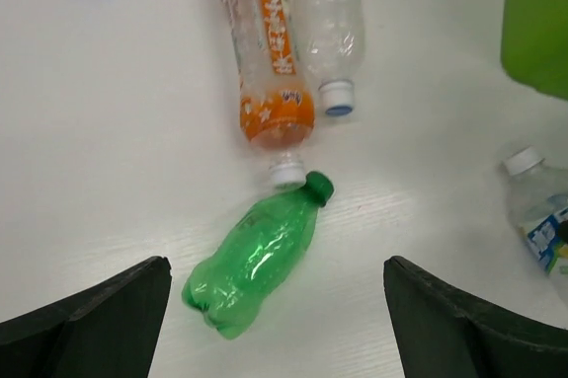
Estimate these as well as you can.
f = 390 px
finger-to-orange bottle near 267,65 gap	22 cm
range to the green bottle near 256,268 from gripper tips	15 cm
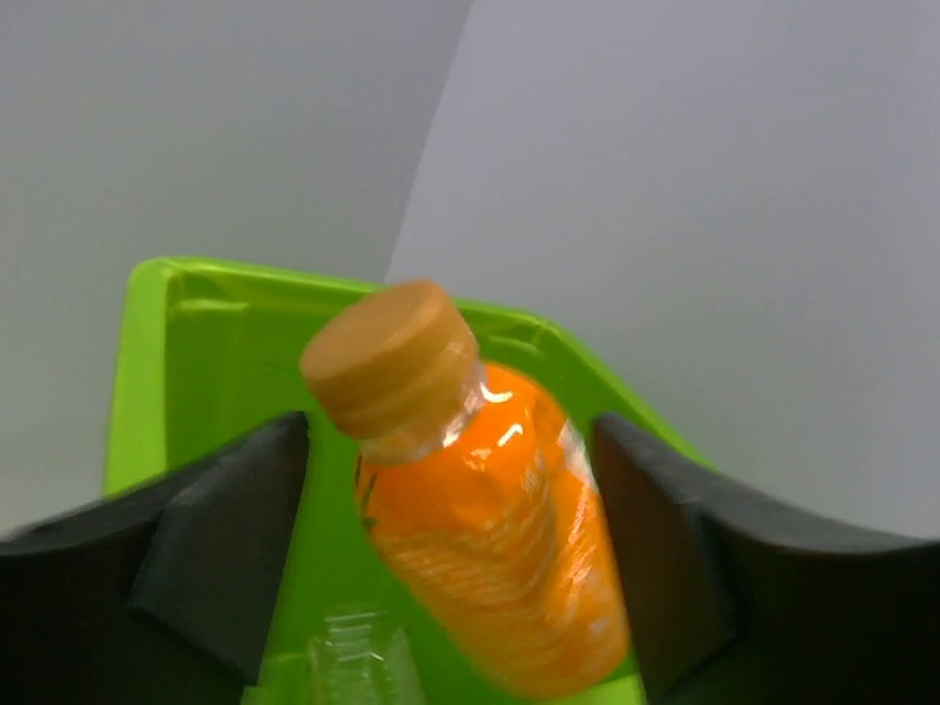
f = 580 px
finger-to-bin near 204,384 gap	24 cm
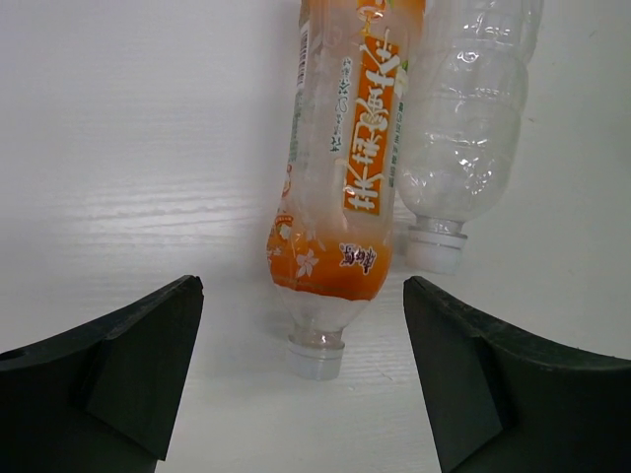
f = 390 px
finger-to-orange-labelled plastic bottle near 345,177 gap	6 cm
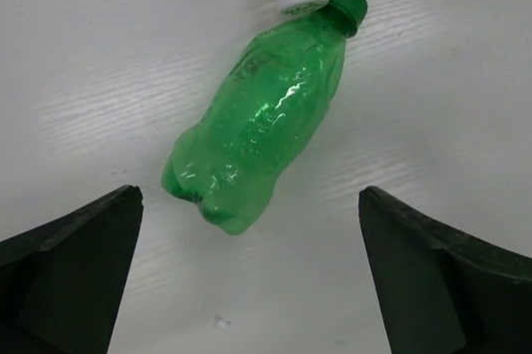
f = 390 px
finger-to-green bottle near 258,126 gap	6 cm
